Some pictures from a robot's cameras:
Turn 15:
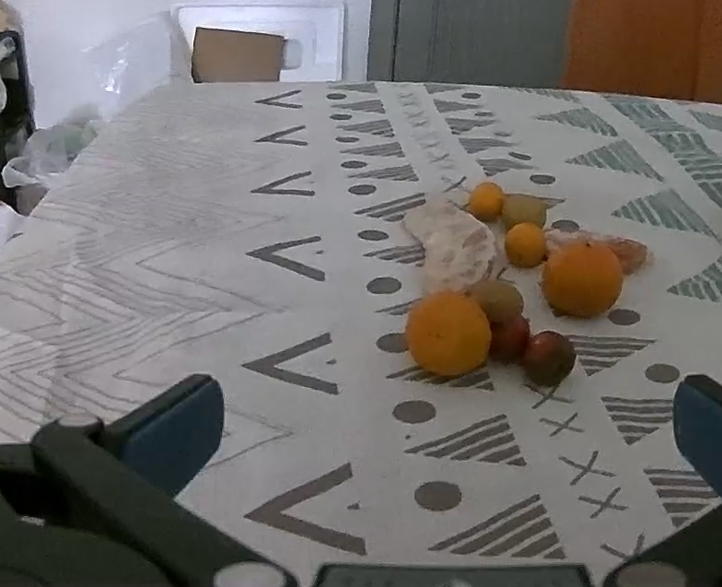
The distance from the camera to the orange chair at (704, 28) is 85.4 centimetres.
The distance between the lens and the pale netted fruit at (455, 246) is 38.0 centimetres.
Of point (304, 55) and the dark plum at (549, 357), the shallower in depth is the dark plum at (549, 357).
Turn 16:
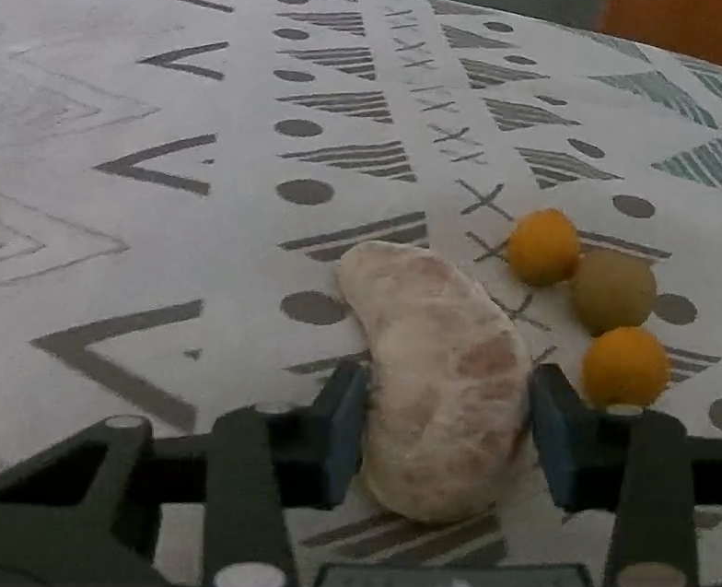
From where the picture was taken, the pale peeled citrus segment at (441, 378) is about 13.8 centimetres away.
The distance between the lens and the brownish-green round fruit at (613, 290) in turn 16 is 20.0 centimetres.
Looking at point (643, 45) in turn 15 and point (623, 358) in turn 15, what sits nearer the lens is point (623, 358) in turn 15.
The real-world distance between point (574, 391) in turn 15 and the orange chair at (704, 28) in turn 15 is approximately 80.0 centimetres.
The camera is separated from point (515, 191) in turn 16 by 24.4 centimetres.
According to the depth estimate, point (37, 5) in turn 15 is 164.4 centimetres from the camera.
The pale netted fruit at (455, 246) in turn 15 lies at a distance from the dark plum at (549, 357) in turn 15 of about 10.1 centimetres.
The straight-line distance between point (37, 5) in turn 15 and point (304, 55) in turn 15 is 79.2 centimetres.
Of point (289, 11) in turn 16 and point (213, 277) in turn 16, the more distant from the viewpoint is point (289, 11) in turn 16.
